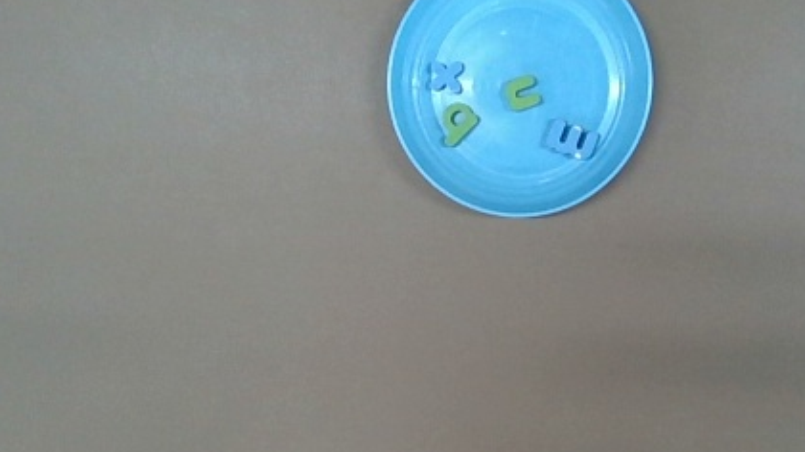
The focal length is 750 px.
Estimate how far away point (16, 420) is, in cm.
64.0
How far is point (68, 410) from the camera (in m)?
0.64
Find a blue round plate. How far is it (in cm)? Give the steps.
Pixel: (520, 79)
Edges: (390, 81), (652, 81)
Size in the image = 652 - 390 = 262 px
Actual size: about 19.9 cm
Depth = focal length * actual size / size in the image = 750 * 19.9 / 262 = 57.0 cm
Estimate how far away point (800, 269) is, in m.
0.60
